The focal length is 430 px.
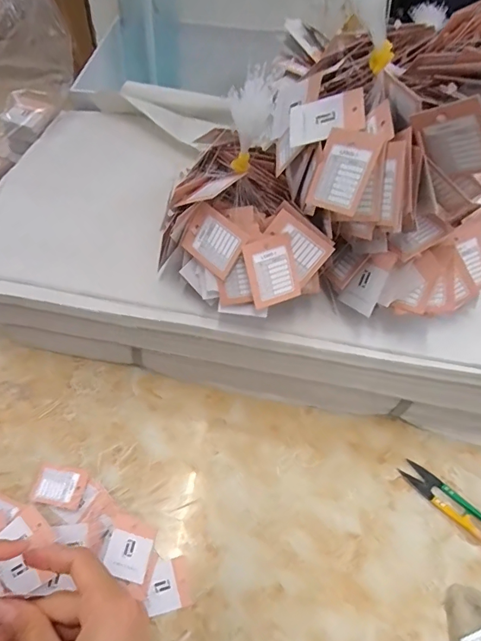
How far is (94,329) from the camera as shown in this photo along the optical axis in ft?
1.346

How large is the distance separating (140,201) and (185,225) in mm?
151

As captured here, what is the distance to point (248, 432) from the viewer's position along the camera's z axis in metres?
0.440

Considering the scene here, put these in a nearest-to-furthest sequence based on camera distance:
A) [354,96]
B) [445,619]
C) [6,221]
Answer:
[354,96], [445,619], [6,221]

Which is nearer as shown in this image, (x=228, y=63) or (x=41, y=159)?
(x=41, y=159)

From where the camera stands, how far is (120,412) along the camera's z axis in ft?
1.431

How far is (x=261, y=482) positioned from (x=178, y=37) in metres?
0.607

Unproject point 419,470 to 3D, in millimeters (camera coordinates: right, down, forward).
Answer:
(167, 146, 436)

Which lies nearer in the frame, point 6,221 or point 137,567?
point 137,567

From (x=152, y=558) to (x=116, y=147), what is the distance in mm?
425

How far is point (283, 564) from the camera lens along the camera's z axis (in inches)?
14.87

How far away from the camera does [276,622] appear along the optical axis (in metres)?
0.353

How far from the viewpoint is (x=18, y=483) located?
1.256 feet

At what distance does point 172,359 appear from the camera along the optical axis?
1.399ft

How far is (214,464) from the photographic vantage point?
0.418m

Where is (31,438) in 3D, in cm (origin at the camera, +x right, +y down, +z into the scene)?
(-21.5, 12.1, 40.9)

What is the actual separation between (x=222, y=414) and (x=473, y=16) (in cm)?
36.0

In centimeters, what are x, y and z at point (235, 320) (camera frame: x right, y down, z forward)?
(-0.7, 0.2, 38.6)

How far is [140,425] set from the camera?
16.87 inches

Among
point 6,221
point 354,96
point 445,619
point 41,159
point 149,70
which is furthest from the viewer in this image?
point 149,70

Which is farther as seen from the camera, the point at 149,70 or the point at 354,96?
the point at 149,70

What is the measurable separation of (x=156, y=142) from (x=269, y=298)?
0.262m

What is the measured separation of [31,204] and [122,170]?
0.339 ft
